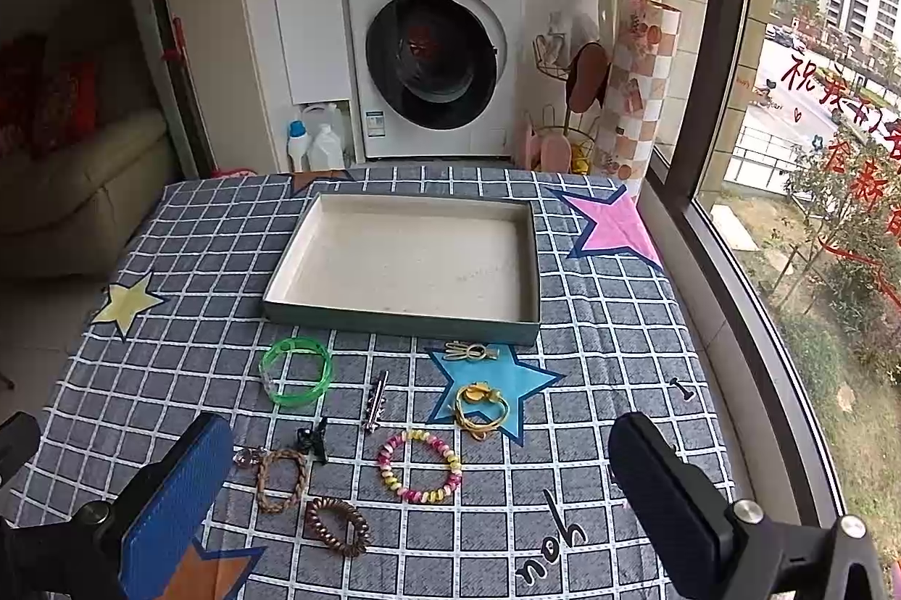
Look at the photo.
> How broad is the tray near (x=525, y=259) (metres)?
around 0.302m
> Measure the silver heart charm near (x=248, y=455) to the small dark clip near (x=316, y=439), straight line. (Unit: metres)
around 0.069m
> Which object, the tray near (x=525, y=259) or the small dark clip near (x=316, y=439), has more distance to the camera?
the tray
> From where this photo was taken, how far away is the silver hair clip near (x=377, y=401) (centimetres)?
around 39.8cm
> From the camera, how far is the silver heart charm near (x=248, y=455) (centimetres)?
around 36.3cm
